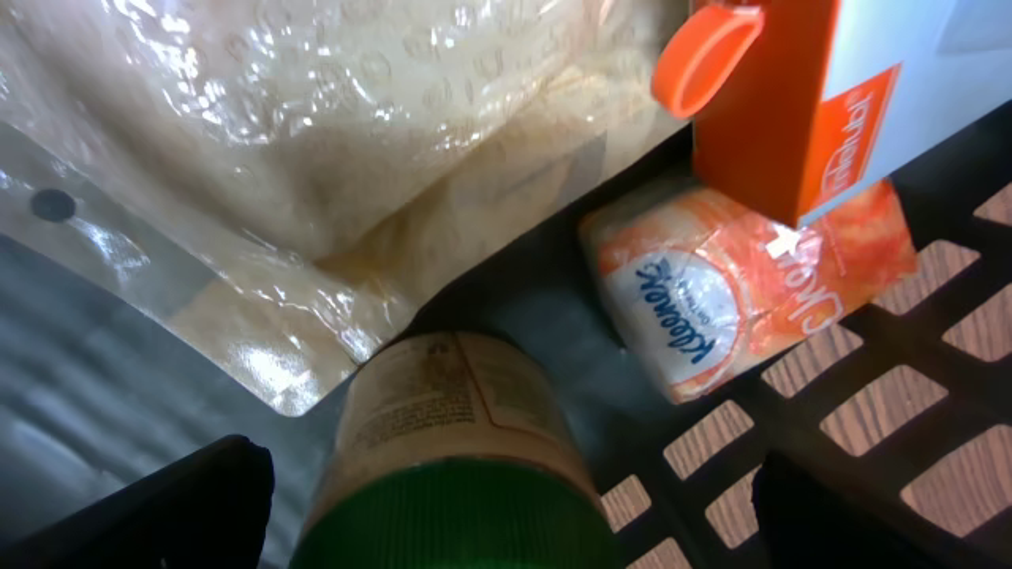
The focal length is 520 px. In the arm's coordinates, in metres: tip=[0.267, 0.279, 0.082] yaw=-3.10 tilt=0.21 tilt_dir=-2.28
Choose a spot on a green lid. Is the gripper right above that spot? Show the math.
Green lid: pixel (459, 530)
Going straight down, the gripper lands at: (503, 467)
Gap right in the image: about -0.009 m
Gap up in the image: about 0.004 m
Image right, in the arm's axes = (cos(yaw), sin(yaw)) = (cos(-3.10), sin(-3.10)) = (-0.999, -0.042)
Image up, in the arm's axes = (-sin(yaw), cos(yaw)) = (0.042, -0.999)
Move = gap right * image right + gap up * image up = -0.009 * (-0.999, -0.042) + 0.004 * (0.042, -0.999) = (0.009, -0.004) m
Target = tip + move = (0.267, 0.279) + (0.009, -0.004) = (0.276, 0.275) m
Distance to move = sqrt(0.009^2 + (-0.004)^2) = 0.010 m
Lined up (within 0.02 m)? 0.010 < 0.02, so yes
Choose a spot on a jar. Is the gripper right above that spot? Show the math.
Jar: pixel (451, 419)
Going straight down, the gripper lands at: (503, 467)
Gap right in the image: about -0.009 m
Gap up in the image: about 0.006 m
Image right, in the arm's axes = (cos(yaw), sin(yaw)) = (cos(-3.10), sin(-3.10)) = (-0.999, -0.042)
Image up, in the arm's axes = (-sin(yaw), cos(yaw)) = (0.042, -0.999)
Move = gap right * image right + gap up * image up = -0.009 * (-0.999, -0.042) + 0.006 * (0.042, -0.999) = (0.009, -0.006) m
Target = tip + move = (0.267, 0.279) + (0.009, -0.006) = (0.276, 0.273) m
Distance to move = sqrt(0.009^2 + (-0.006)^2) = 0.011 m
Lined up (within 0.02 m)? 0.011 < 0.02, so yes
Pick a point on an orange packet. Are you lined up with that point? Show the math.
Orange packet: pixel (736, 293)
Going straight down, the gripper lands at: (503, 467)
Gap right in the image: about 0.060 m
Gap up in the image: about 0.023 m
Image right, in the arm's axes = (cos(yaw), sin(yaw)) = (cos(-3.10), sin(-3.10)) = (-0.999, -0.042)
Image up, in the arm's axes = (-sin(yaw), cos(yaw)) = (0.042, -0.999)
Move = gap right * image right + gap up * image up = 0.060 * (-0.999, -0.042) + 0.023 * (0.042, -0.999) = (-0.059, -0.025) m
Target = tip + move = (0.267, 0.279) + (-0.059, -0.025) = (0.208, 0.254) m
Distance to move = sqrt((-0.059)^2 + (-0.025)^2) = 0.064 m
Lined up (within 0.02 m)? 0.064 >= 0.02, so no
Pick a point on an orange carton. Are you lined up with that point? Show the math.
Orange carton: pixel (791, 95)
Going straight down, the gripper lands at: (503, 467)
Gap right in the image: about 0.048 m
Gap up in the image: about 0.066 m
Image right, in the arm's axes = (cos(yaw), sin(yaw)) = (cos(-3.10), sin(-3.10)) = (-0.999, -0.042)
Image up, in the arm's axes = (-sin(yaw), cos(yaw)) = (0.042, -0.999)
Move = gap right * image right + gap up * image up = 0.048 * (-0.999, -0.042) + 0.066 * (0.042, -0.999) = (-0.045, -0.068) m
Target = tip + move = (0.267, 0.279) + (-0.045, -0.068) = (0.222, 0.211) m
Distance to move = sqrt((-0.045)^2 + (-0.068)^2) = 0.082 m
Lined up (within 0.02 m)? 0.082 >= 0.02, so no
